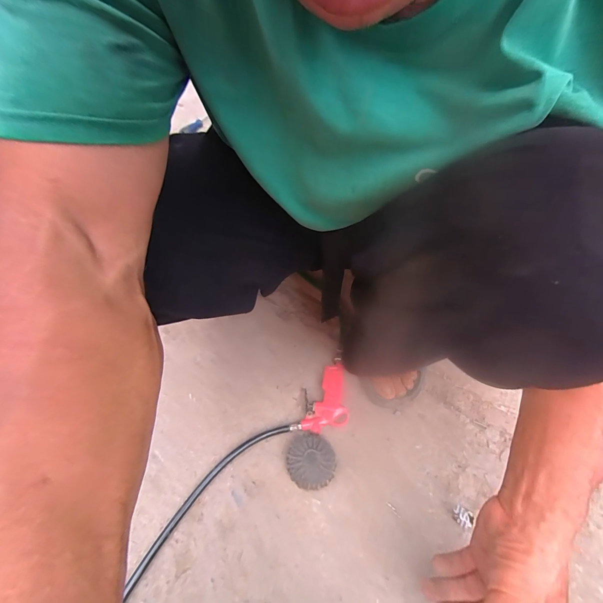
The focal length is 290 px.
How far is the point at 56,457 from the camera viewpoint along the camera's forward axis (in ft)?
0.367

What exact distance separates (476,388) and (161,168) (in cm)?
57.0

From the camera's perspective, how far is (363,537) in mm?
395

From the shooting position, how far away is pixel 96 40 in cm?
14.6

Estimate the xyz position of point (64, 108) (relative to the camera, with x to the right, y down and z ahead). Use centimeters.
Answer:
(-11.5, -9.4, 14.1)

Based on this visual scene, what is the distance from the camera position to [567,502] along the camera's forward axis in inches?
9.74

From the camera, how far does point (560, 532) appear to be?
24.4 cm

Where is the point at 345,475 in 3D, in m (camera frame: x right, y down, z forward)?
(0.067, 0.262, 0.439)

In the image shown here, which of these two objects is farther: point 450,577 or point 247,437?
point 247,437

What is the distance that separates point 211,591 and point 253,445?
169mm

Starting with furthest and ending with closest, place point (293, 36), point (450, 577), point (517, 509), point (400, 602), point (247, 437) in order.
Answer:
point (247, 437) → point (400, 602) → point (450, 577) → point (517, 509) → point (293, 36)

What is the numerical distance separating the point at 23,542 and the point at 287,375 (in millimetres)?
462

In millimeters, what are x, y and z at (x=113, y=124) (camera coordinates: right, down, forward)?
(-99, -93, 154)

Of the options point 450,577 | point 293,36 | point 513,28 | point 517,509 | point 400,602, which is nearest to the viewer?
point 513,28

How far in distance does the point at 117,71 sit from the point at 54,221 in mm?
86

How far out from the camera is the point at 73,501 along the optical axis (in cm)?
10.9

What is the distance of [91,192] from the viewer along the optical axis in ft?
0.512

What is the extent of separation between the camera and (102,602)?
102mm

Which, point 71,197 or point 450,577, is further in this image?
point 450,577

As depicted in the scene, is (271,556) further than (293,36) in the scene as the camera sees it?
Yes

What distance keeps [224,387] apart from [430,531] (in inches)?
14.83

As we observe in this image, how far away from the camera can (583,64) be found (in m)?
0.157

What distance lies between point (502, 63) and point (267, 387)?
50.6cm
